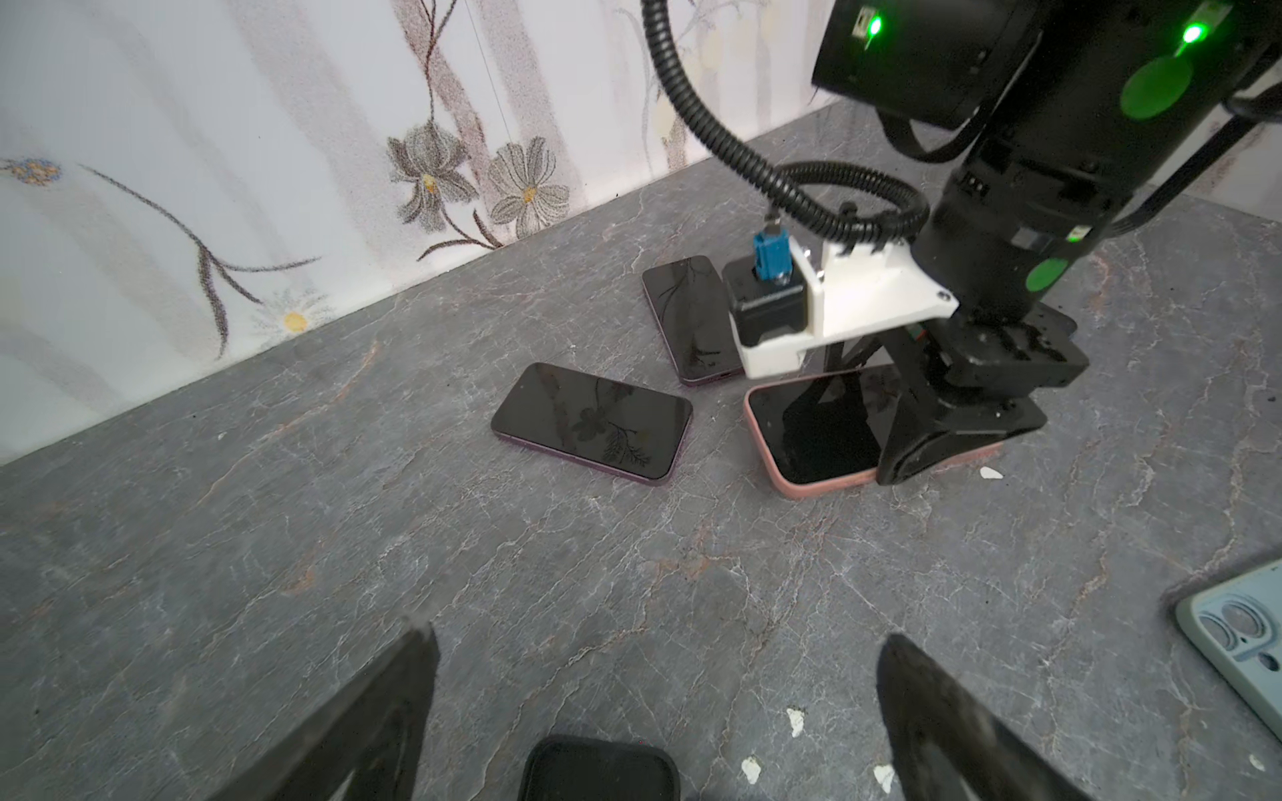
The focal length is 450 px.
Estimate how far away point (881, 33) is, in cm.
14.6
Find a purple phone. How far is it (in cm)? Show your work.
Location: (616, 426)
Endpoints: (579, 462), (602, 377)
Apparent size = √((602 − 579)² + (462 − 377)²) = 88 px
True size ≈ 6.9 cm
Distance from the camera = focal length × true size ÷ apparent size = 450 × 6.9 ÷ 88 = 35.3 cm
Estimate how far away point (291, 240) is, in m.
0.443
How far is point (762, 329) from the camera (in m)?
0.191
